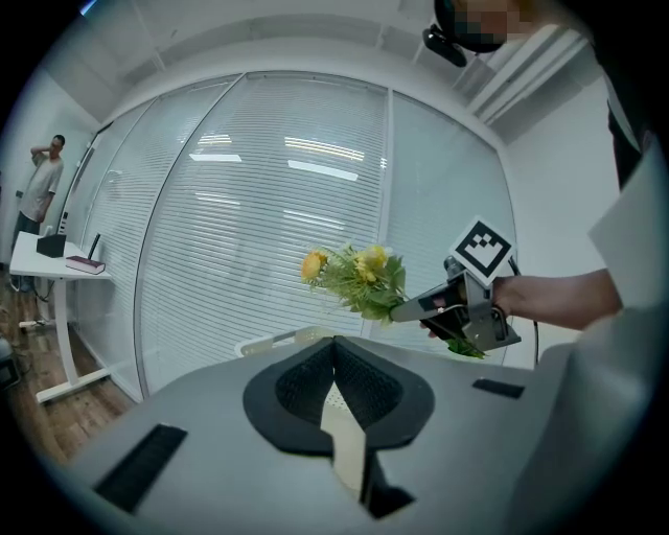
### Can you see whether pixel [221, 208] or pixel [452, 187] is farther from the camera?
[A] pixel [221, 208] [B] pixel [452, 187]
[B] pixel [452, 187]

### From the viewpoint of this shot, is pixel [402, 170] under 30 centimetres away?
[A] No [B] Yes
[A] No

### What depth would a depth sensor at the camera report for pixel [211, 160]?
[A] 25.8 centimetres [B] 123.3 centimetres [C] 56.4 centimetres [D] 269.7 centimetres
[C] 56.4 centimetres

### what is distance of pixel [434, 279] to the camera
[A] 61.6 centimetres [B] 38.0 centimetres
[A] 61.6 centimetres

